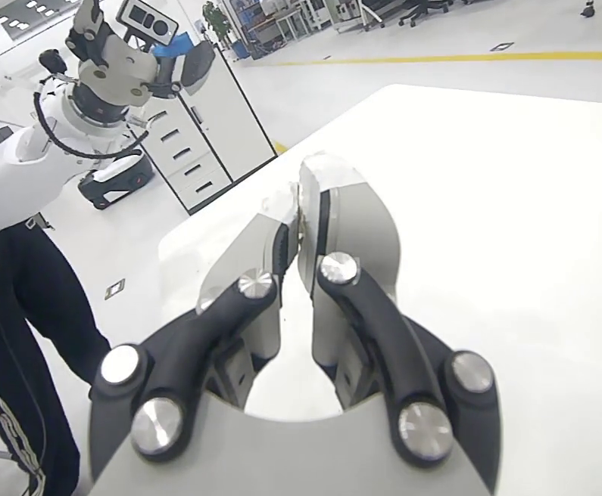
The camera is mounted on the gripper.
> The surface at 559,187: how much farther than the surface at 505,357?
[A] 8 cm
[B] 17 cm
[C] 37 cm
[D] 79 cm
A
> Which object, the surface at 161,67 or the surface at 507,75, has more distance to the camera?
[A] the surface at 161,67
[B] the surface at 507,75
B
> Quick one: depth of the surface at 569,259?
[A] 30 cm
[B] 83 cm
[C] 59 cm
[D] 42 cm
A
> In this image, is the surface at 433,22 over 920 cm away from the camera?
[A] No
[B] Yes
A
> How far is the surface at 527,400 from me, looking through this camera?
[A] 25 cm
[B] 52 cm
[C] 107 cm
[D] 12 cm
A
